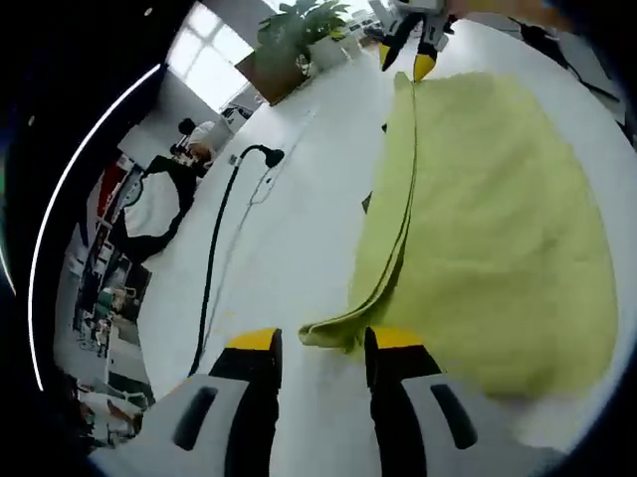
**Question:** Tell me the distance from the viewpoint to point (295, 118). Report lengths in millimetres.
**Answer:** 441 mm

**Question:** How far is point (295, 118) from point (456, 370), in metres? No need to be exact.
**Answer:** 0.53 m

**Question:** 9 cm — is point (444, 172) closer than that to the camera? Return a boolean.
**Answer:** false

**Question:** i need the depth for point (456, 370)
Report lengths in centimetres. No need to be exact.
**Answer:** 8 cm

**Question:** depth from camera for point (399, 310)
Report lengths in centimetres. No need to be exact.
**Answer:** 12 cm

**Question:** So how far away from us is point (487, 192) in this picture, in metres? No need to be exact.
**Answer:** 0.12 m

